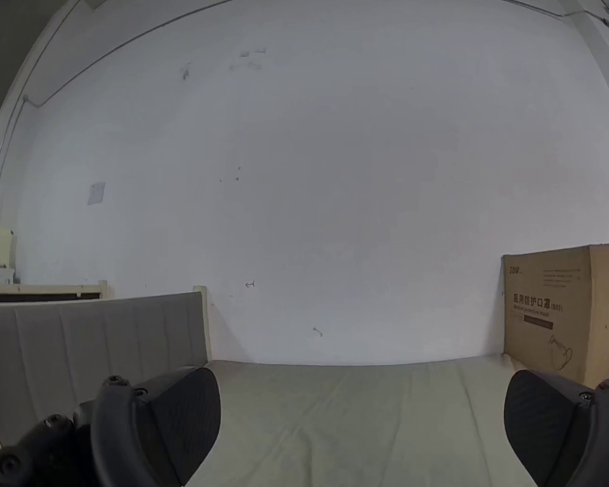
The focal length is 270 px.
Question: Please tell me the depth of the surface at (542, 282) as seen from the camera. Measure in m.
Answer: That's 0.717 metres.

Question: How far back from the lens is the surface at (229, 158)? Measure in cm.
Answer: 142.0 centimetres from the camera.

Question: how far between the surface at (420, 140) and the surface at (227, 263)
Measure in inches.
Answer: Looks like 46.6 inches.

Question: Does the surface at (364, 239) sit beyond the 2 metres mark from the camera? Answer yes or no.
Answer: no

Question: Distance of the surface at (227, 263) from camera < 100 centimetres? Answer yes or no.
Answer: no

